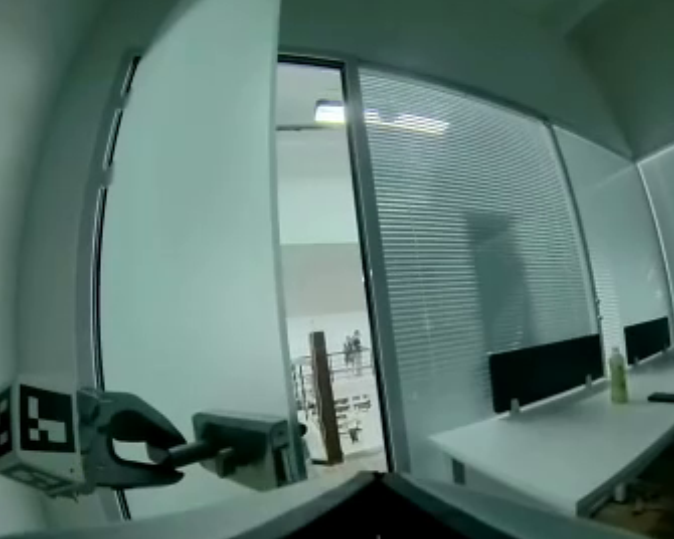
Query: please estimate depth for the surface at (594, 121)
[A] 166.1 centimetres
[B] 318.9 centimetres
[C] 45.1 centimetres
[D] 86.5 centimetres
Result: [A] 166.1 centimetres
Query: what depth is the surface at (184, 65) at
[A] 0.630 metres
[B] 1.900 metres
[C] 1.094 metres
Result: [C] 1.094 metres
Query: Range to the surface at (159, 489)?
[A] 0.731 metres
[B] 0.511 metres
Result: [A] 0.731 metres
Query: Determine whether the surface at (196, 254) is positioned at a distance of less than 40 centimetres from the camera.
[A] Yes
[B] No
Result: [B] No
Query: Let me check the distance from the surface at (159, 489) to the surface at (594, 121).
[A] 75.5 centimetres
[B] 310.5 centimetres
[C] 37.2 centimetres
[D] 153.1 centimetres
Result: [B] 310.5 centimetres
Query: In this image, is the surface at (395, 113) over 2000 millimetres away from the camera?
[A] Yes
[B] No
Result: [B] No
